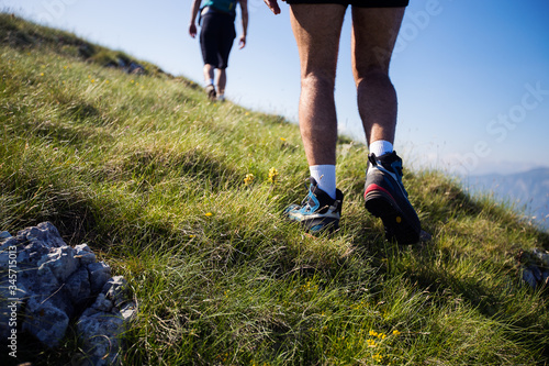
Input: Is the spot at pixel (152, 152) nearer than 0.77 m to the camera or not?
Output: No
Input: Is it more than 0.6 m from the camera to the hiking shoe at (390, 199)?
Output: Yes
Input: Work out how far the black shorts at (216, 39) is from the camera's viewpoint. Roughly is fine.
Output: 3.1 m
